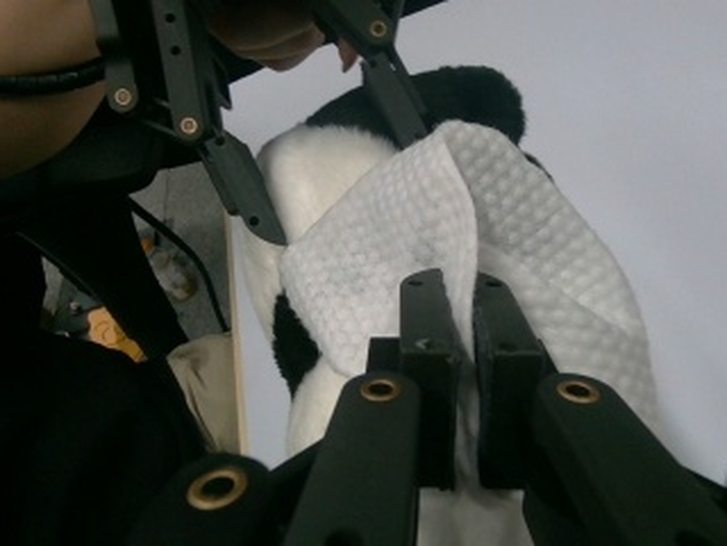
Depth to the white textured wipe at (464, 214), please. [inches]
It's 3.7in away.
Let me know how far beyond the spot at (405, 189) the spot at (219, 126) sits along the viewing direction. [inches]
2.9in farther.
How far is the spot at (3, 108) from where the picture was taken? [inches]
The spot at (3, 108) sits about 12.5in away.
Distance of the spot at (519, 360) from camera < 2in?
no
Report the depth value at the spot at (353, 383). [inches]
Approximately 2.8in.
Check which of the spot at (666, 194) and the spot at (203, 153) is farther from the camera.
My answer is the spot at (666, 194).
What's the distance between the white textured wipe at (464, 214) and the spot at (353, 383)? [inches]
roughly 1.7in
